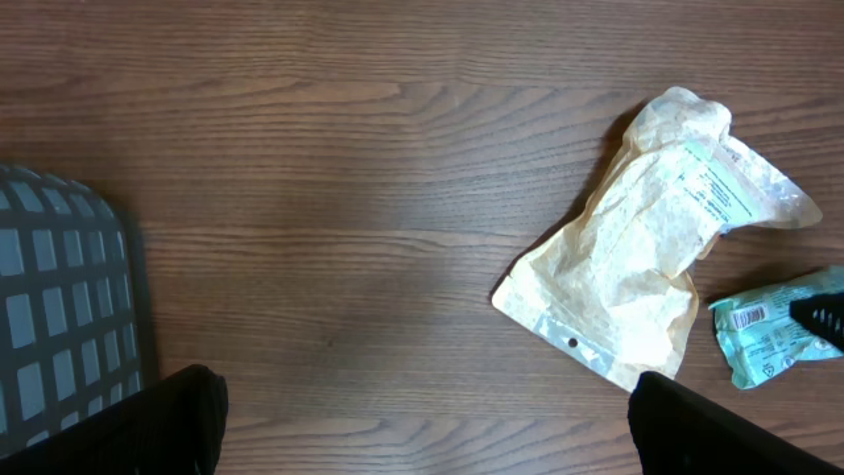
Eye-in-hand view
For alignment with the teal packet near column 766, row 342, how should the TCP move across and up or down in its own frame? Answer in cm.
right 28, down 15
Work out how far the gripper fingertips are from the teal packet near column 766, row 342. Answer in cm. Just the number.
38
